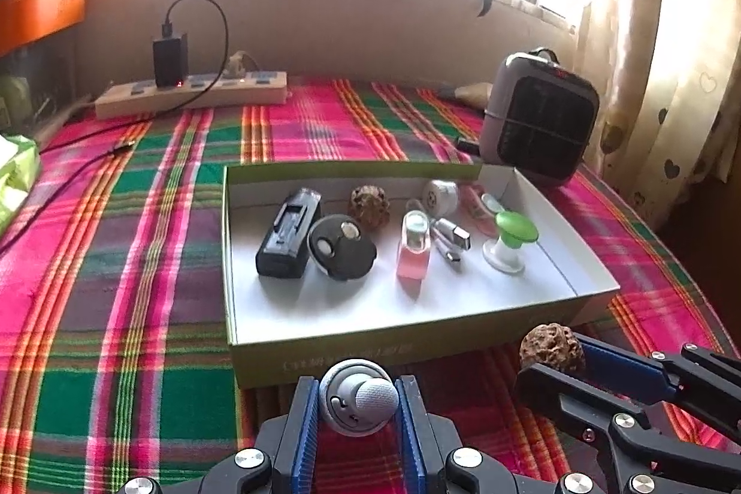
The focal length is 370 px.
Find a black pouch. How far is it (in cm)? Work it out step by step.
Location: (341, 249)
Endpoints: (318, 220), (364, 275)
Size in pixels = √((364 − 318)² + (275 − 220)²) = 72 px
Real size ≈ 4.2 cm
Distance from the camera = focal length × real size / size in pixels = 370 × 4.2 / 72 = 21.6 cm
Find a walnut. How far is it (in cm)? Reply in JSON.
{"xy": [552, 348], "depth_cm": 12.9}
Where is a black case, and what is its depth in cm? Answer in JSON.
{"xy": [290, 240], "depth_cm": 20.4}
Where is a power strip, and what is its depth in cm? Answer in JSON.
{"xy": [191, 93], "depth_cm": 36.5}
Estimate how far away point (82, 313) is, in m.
0.17
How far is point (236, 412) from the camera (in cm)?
15.7
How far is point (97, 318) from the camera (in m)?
0.17
